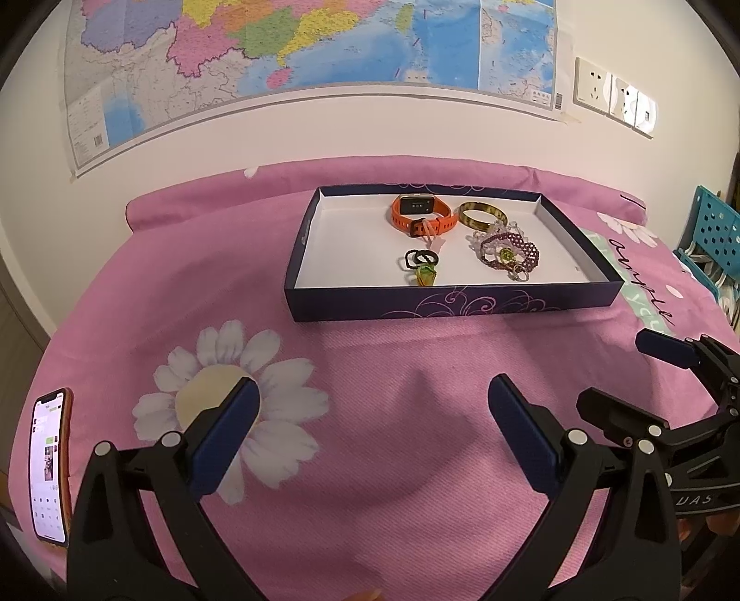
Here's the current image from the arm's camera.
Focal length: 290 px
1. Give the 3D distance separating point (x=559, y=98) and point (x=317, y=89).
Taking depth into account, point (x=559, y=98) and point (x=317, y=89) are 375 mm apart.
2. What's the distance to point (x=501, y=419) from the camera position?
The depth of point (x=501, y=419) is 96 mm.
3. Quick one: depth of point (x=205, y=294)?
The image puts point (x=205, y=294) at a depth of 225 mm.
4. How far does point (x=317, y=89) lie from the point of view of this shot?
The distance between the lens and point (x=317, y=89) is 305 mm.
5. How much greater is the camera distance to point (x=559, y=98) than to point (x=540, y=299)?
From the viewpoint, point (x=559, y=98) is farther than point (x=540, y=299) by approximately 97 mm.
